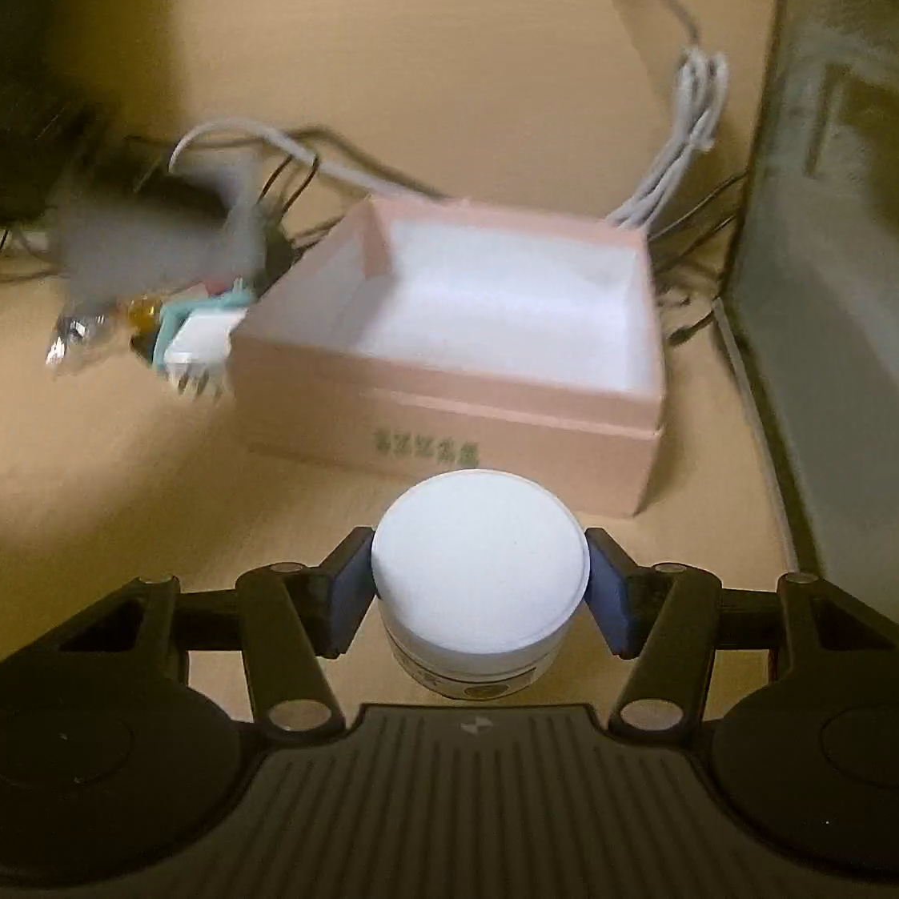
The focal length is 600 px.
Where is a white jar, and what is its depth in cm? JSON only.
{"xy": [478, 571], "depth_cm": 12.3}
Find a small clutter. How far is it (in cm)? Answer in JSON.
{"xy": [180, 331], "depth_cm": 33.8}
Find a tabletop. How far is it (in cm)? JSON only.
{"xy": [28, 499], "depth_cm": 25.2}
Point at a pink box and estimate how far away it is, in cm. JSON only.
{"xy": [460, 347], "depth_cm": 37.7}
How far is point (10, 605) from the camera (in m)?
0.202
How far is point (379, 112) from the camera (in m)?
0.440
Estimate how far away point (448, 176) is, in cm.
46.5
